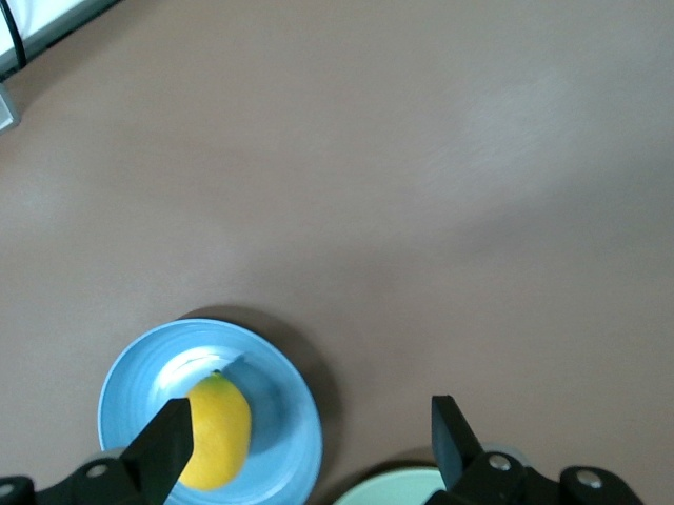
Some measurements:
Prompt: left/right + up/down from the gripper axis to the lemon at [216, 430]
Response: Left by 3.1 in and down by 3.3 in.

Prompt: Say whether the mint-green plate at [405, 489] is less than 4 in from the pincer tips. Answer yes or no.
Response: No.

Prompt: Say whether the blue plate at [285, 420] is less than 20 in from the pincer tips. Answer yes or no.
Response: Yes.

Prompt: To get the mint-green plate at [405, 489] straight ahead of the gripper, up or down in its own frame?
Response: Down.

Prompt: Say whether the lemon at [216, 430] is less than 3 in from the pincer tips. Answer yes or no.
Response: No.

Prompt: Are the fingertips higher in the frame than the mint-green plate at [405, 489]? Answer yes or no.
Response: Yes.

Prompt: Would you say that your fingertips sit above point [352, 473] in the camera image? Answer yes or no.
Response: Yes.

